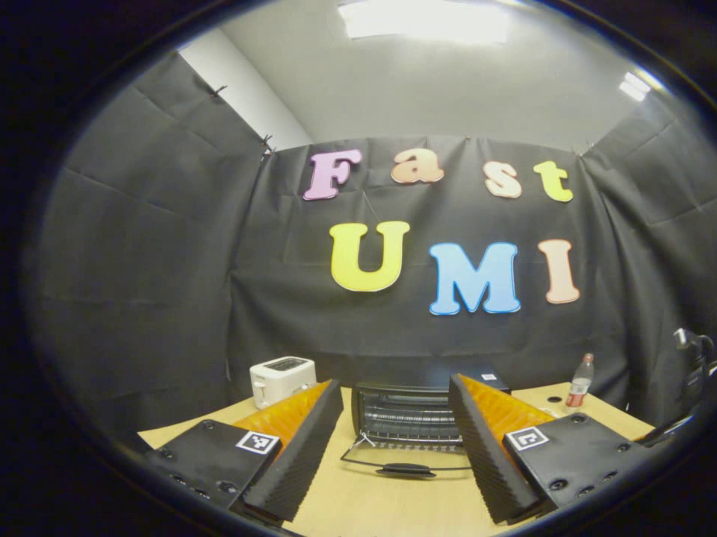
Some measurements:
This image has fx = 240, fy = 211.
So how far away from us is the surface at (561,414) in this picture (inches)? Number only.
14.5
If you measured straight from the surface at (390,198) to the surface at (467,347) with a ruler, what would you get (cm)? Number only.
78.9
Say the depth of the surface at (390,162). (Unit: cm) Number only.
107.0
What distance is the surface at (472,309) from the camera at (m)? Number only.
0.828
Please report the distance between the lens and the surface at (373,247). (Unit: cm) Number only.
97.8
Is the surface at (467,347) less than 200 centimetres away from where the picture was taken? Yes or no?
Yes
